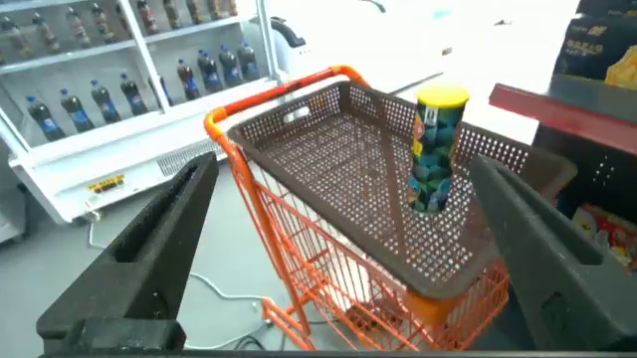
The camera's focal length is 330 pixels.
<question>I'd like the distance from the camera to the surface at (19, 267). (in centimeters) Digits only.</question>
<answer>164.5</answer>
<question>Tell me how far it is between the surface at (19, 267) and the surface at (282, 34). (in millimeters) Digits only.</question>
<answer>1844</answer>
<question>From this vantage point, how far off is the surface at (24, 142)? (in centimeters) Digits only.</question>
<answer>155.6</answer>
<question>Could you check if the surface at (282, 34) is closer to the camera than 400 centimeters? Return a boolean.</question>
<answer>true</answer>
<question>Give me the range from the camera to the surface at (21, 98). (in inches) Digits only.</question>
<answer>60.2</answer>
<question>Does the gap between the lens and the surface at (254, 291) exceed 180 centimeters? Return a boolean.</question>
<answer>false</answer>
